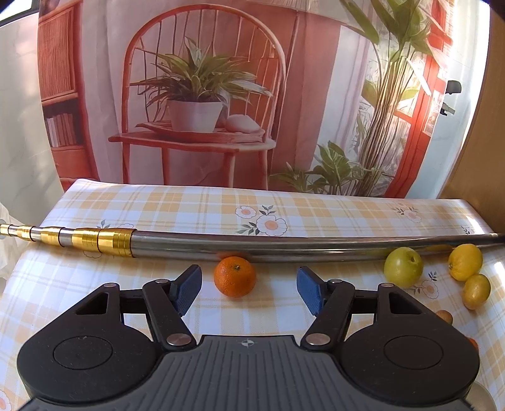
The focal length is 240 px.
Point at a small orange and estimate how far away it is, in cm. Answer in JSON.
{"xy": [234, 276], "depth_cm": 19.6}
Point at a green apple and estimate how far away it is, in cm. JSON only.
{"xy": [403, 266], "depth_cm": 20.7}
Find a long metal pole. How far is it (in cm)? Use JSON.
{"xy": [252, 244], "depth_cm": 23.1}
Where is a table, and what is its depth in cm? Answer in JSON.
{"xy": [190, 205], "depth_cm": 31.0}
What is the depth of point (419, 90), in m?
0.472
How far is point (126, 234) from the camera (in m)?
0.215
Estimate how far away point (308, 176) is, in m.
0.675
